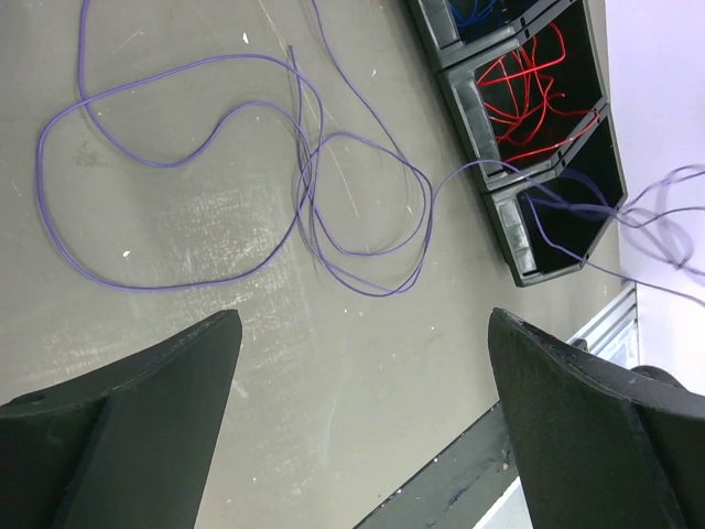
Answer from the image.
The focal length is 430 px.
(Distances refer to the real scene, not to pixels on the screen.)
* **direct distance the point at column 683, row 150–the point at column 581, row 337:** 31.9 cm
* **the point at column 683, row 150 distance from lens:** 63.5 cm
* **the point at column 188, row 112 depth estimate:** 26.7 cm
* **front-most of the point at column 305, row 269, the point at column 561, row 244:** the point at column 305, row 269
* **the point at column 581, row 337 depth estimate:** 63.5 cm
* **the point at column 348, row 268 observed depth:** 35.5 cm
